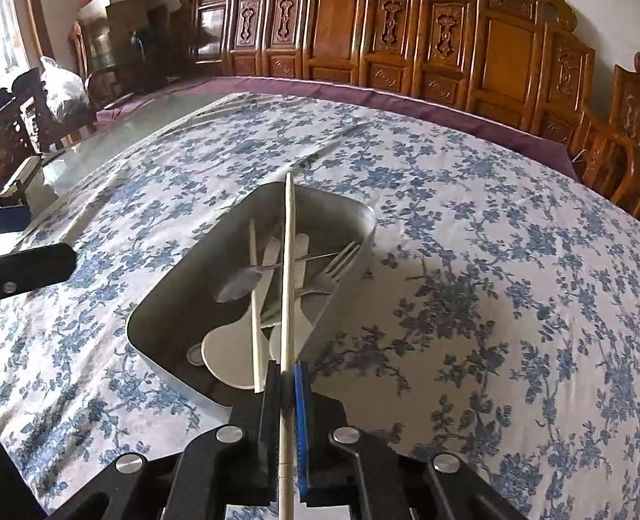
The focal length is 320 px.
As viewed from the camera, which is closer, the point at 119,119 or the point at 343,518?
the point at 343,518

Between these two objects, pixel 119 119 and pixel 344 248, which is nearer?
pixel 344 248

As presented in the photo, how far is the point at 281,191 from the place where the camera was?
0.313m

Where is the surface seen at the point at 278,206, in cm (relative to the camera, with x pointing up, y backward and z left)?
(5.5, -32.3, 4.2)

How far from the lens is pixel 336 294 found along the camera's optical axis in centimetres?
21.6

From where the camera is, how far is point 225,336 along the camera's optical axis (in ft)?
0.693

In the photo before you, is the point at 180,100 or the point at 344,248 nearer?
the point at 344,248

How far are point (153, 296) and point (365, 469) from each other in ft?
0.663

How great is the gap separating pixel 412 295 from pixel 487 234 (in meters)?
0.148

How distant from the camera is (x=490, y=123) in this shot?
3.107 ft

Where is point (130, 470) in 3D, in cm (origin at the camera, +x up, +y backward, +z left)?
(-4.9, -5.4, 4.4)

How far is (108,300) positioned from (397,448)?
0.295 metres

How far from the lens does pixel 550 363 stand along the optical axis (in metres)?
0.227

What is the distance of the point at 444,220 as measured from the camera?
360 mm

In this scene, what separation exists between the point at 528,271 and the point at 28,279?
0.415 metres

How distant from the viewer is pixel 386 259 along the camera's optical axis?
0.313m

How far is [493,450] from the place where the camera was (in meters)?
0.179
